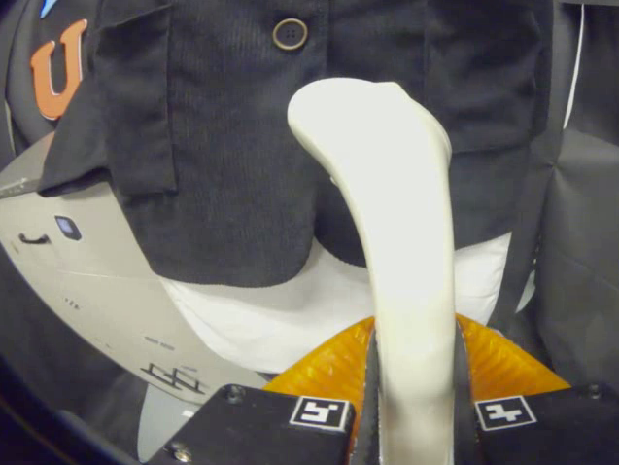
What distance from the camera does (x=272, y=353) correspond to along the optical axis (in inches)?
12.14

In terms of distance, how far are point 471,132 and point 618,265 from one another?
74.5 cm

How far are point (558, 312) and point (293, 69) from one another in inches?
42.11

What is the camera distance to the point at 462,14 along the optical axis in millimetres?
142

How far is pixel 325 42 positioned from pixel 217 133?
9.8cm

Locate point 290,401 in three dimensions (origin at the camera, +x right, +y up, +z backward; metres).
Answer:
(-0.011, -0.055, -0.078)

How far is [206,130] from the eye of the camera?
0.648ft

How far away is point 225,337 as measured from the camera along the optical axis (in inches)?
11.86

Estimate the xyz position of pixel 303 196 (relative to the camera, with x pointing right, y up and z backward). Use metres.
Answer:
(-0.004, 0.027, -0.216)

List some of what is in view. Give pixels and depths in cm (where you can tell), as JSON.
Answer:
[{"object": "white torso form", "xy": [277, 321], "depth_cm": 28.4}, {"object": "white garment steamer", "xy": [397, 229], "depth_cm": 11.4}, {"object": "black short-sleeved shirt", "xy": [257, 81], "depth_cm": 18.1}, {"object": "grey panel", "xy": [91, 267]}]

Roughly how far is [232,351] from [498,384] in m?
0.295

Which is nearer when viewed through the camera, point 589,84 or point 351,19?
point 351,19

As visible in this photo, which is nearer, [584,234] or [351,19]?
[351,19]

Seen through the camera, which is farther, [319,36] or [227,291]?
[227,291]

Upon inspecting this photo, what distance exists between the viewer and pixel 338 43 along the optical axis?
0.557 ft

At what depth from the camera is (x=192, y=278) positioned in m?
0.255

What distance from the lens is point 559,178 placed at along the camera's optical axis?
637 mm

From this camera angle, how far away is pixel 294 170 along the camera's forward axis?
208 millimetres
